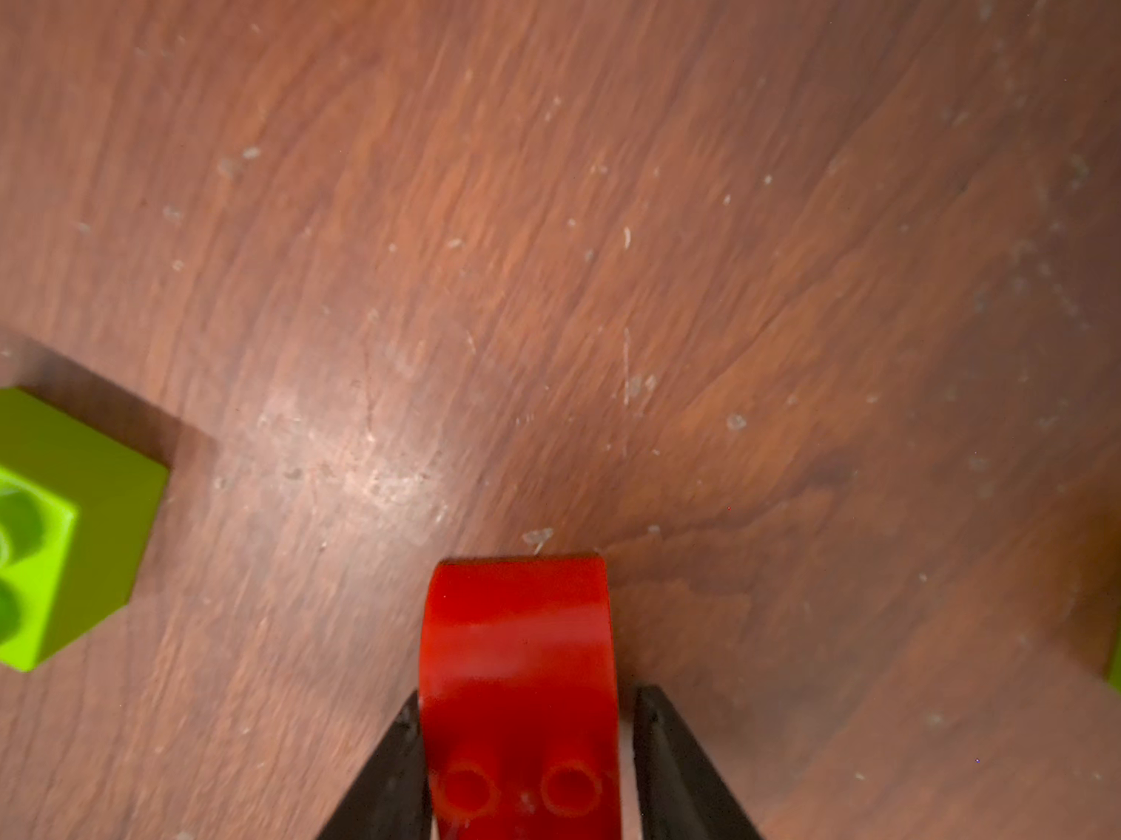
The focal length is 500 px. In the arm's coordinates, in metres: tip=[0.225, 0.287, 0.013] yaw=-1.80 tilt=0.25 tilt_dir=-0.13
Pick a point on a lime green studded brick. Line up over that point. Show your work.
Lime green studded brick: pixel (5, 503)
Spot straight below the gripper: (543, 719)
Error right in the picture ≈ -0.078 m
Error up in the picture ≈ 0.044 m
Picture right, in the arm's axes = (cos(yaw), sin(yaw)) = (cos(-1.80), sin(-1.80)) = (-0.227, -0.974)
Picture up, in the arm's axes = (-sin(yaw), cos(yaw)) = (0.974, -0.227)
Move = error right × picture right + error up × picture up = -0.078 × (-0.227, -0.974) + 0.044 × (0.974, -0.227) = (0.061, 0.066) m
Target = tip + move = (0.225, 0.287) + (0.061, 0.066) = (0.286, 0.353) m
Length of the move = √(0.061² + 0.066²) = 0.090 m
Lined up before moving (within 0.02 m)? 0.090 ≥ 0.02, so no
